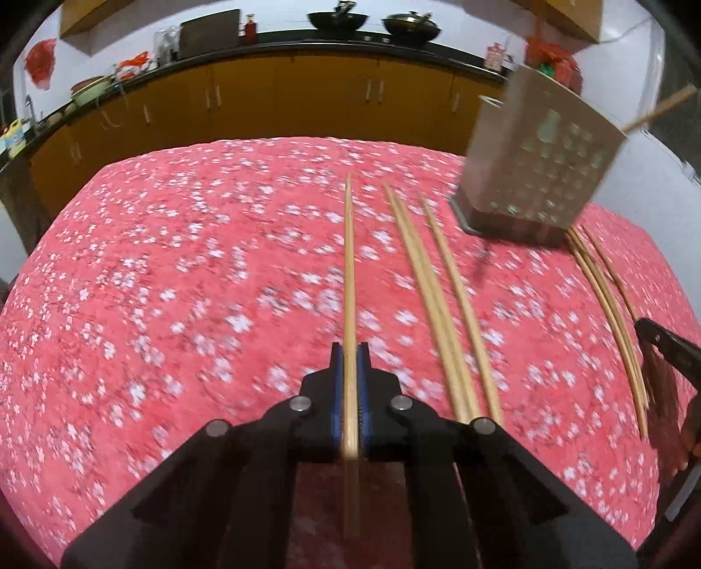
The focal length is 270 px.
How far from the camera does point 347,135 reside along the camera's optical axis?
1.163 m

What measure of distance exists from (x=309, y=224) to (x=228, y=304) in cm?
8.2

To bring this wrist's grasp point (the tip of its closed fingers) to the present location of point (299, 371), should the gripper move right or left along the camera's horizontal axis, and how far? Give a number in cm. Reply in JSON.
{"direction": "left", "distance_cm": 2.4}

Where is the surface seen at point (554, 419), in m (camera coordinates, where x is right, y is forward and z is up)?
(0.119, 0.108, -0.078)

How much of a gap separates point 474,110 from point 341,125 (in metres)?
0.681

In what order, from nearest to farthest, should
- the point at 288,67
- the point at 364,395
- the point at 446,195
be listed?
1. the point at 364,395
2. the point at 446,195
3. the point at 288,67

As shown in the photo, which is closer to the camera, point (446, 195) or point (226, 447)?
point (226, 447)

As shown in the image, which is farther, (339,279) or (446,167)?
(446,167)

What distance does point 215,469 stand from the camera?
0.147 ft

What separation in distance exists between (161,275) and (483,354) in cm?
20.2

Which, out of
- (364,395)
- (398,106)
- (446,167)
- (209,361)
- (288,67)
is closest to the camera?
(364,395)

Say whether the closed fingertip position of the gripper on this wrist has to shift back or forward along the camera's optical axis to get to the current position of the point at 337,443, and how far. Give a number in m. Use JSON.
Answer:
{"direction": "back", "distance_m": 0.071}

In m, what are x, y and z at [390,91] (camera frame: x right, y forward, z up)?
(0.185, 0.985, 0.888)

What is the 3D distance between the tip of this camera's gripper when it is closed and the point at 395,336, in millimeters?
27

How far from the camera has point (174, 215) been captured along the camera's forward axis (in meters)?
0.186

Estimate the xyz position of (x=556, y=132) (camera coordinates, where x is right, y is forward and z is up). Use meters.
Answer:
(0.141, 0.119, 0.105)

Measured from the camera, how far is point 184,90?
823mm

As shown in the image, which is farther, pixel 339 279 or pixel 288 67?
pixel 288 67

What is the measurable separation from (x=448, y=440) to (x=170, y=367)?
0.130 meters

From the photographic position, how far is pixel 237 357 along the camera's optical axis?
0.122 m

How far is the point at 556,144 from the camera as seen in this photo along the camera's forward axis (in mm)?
127

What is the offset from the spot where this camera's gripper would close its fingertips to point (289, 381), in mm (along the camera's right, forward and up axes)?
(-28, -13, -10)

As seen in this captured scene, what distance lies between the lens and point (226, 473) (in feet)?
0.158

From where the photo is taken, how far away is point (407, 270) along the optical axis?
0.168 meters

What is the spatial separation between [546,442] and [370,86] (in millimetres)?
1308

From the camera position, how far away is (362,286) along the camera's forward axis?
0.157 meters

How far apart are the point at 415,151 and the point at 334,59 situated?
992 mm
